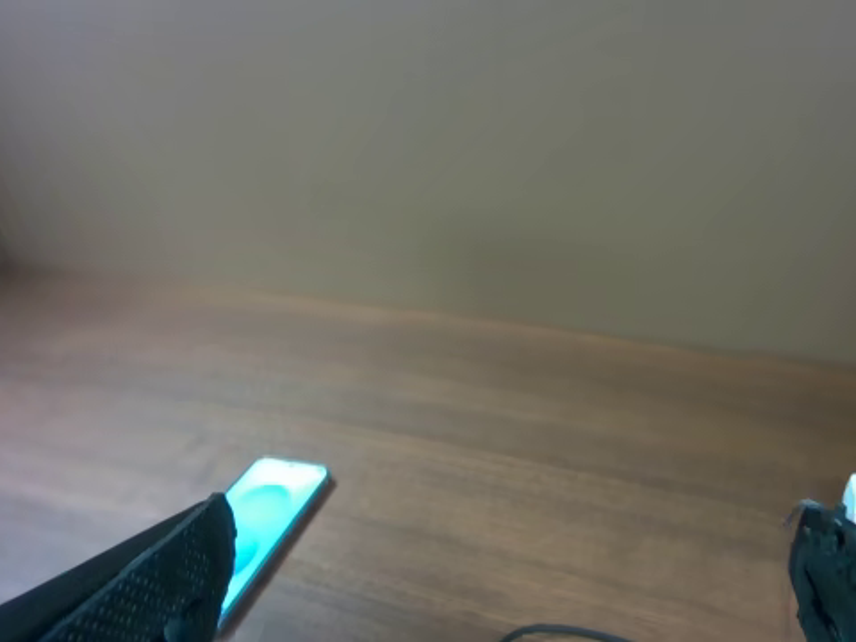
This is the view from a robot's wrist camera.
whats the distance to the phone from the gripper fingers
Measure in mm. 399
